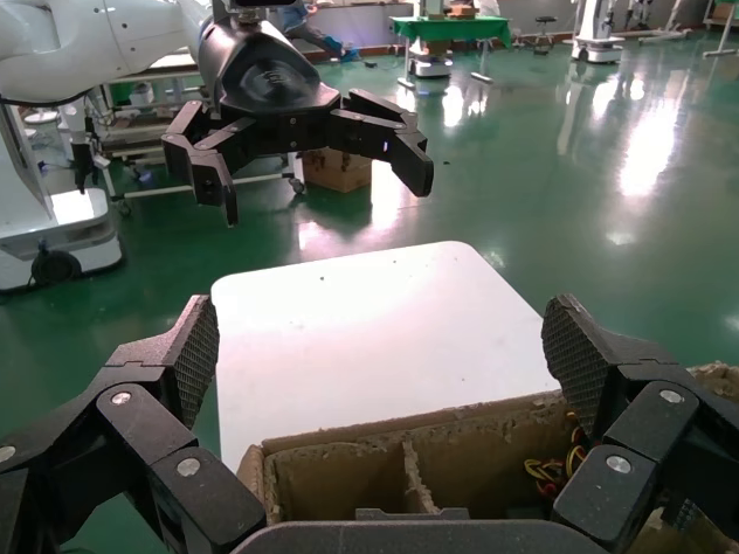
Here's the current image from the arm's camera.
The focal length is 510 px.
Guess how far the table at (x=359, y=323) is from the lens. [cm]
Around 88.1 centimeters.
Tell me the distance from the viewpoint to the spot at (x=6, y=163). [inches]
Around 77.5 inches.
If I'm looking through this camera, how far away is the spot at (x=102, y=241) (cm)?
Around 237.9 centimeters.
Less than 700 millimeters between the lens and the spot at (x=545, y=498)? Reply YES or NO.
YES.
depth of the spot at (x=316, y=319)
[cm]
Around 88.7 centimeters.
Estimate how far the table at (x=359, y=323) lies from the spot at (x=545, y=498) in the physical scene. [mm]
Around 499 millimeters.
